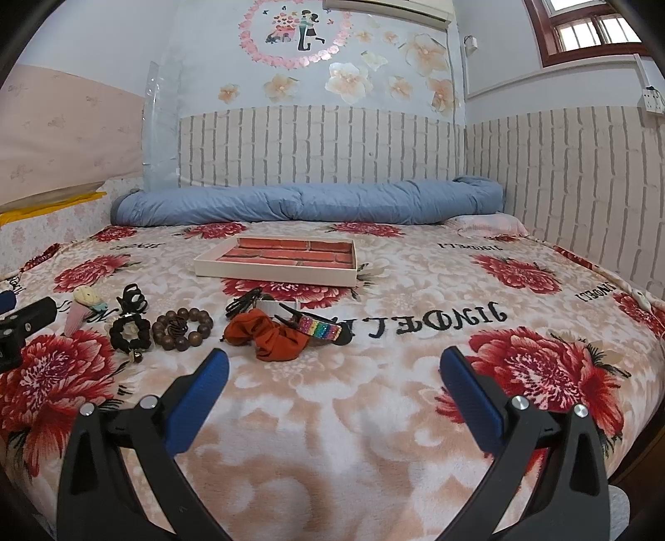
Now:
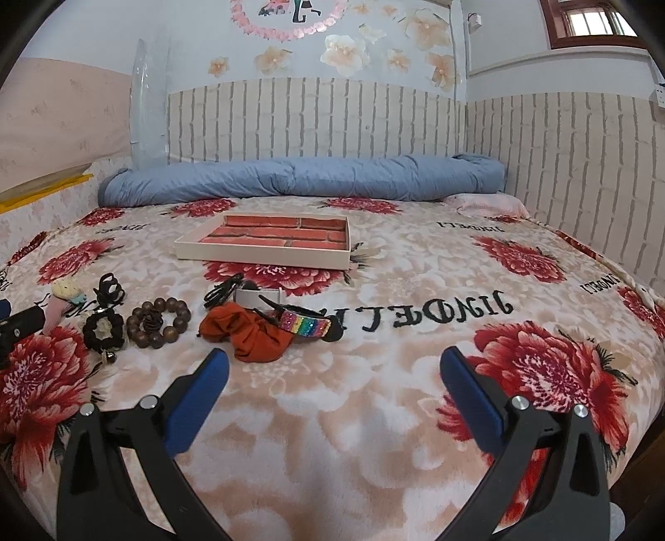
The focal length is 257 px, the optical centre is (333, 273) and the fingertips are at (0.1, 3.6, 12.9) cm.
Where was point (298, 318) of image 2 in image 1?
[314, 322]
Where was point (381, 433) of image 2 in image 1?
[388, 417]
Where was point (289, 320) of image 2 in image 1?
[306, 323]
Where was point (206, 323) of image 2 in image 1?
[232, 327]
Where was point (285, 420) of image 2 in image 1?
[304, 406]
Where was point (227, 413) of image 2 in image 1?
[253, 401]
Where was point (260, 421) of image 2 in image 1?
[282, 407]
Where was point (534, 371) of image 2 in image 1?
[524, 367]
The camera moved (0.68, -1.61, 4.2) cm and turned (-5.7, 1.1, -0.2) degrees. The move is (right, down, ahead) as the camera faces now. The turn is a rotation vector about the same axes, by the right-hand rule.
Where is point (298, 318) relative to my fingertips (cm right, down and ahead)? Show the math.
Same point in image 1: (314, 322)
Lens distortion: small
Corrected for the turn = (314, 322) rotated by (5.7, -1.1, 0.2) degrees = (309, 296)
Shift in y = 296 - 318 = -22 px
Pixels from centre = 296 - 273 = 23 px
Depth = (focal length * move down - pixels from centre * move ahead) / shift = (257 * (-1.61) - 23 * 4.2) / (-22) = (-413.77 - 96.6) / (-22) = -510.37 / (-22) = 23.2 cm
Right of the camera = (x - centre x) * depth / focal length = (298 - 333) * 23.2 / 257 = -3.2 cm
Down from the camera = (y - centre y) * depth / focal length = (318 - 273) * 23.2 / 257 = 4.1 cm
Offset = (right, down, depth) - fingertips = (-3.2, 4.1, 23.2) - (0.1, 3.6, 12.9) = (-3.3, 0.5, 10.3) cm
Between the fingers? no
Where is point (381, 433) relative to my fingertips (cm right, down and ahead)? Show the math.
Same point in image 1: (388, 417)
Lens distortion: too large to triangulate
Estimated depth ~ 16.3 cm
Right of the camera ~ 3.6 cm
Down from the camera ~ 12.0 cm
Offset = (right, down, depth) - fingertips = (3.6, 12.0, 16.3) - (0.1, 3.6, 12.9) = (3.5, 8.4, 3.4) cm
Between the fingers? no
